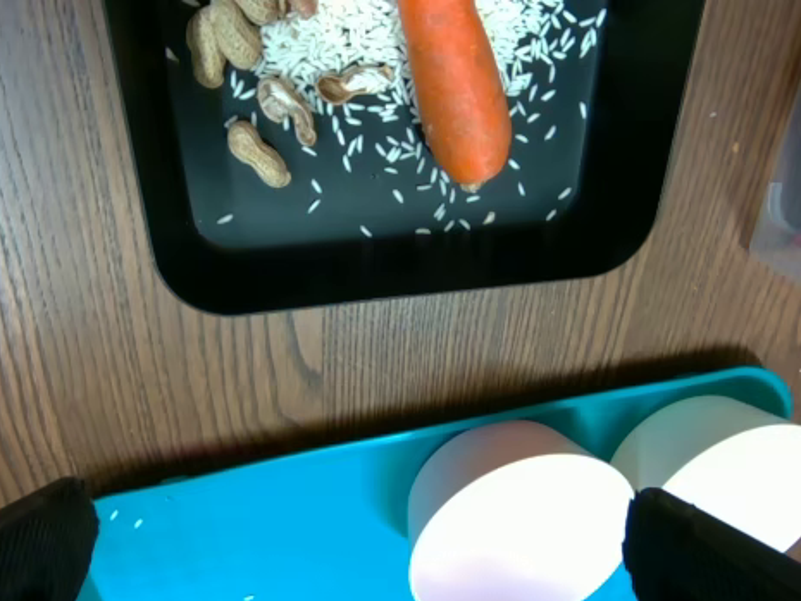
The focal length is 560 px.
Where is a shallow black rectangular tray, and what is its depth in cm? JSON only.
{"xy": [293, 260], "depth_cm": 22.9}
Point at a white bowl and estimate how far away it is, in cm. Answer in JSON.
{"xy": [741, 462], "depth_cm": 28.1}
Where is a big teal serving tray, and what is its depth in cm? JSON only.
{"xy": [266, 539], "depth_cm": 30.1}
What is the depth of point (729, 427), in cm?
28.1
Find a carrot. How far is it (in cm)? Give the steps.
Location: (457, 80)
Endpoints: (418, 97), (500, 78)
Span in pixels = sqrt((500 - 418)^2 + (97 - 78)^2) = 84 px
True span ≈ 2.9 cm
Distance from the camera = focal length * true span / span in pixels = 560 * 2.9 / 84 = 19.3 cm
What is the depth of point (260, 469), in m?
0.27
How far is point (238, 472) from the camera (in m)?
0.27
